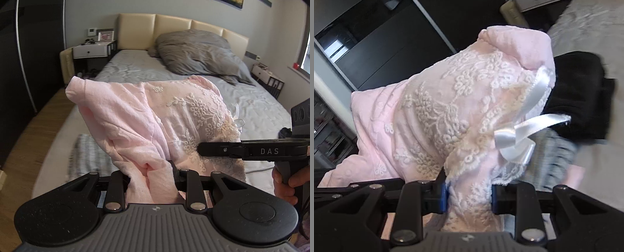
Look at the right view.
- Judging from the image, how far is pixel (610, 52) from the white ribbon bow at (516, 141), in cm? Tell me briefly.
- It comes to 70.4 centimetres.
- At what distance from the camera does pixel (404, 12) appear, in cm? Tell me briefly.
- I'd estimate 145.8 centimetres.
- Guess how far the white ribbon bow at (516, 141) is from the lens. Report lengths in cm. Tell me briefly.
- It's roughly 11.6 centimetres from the lens.
- Work out how far pixel (610, 52) is from the camera's viewpoint. Report lengths in cm. Tell me briefly.
- I'd estimate 59.8 centimetres.
- Pixel (390, 8): less than 97 centimetres from camera?
- No
- Find the distance between pixel (344, 22) and the camera. Report lengths in cm. Tell me briefly.
- Its depth is about 121.4 centimetres.
- Is it pixel (559, 67) or pixel (327, 54) that's closer to the camera? Tell me briefly.
- Pixel (559, 67), it seems.
- At what distance from the camera does pixel (330, 157) appear, in cm? Tell me briefly.
- Roughly 344.7 centimetres from the viewpoint.
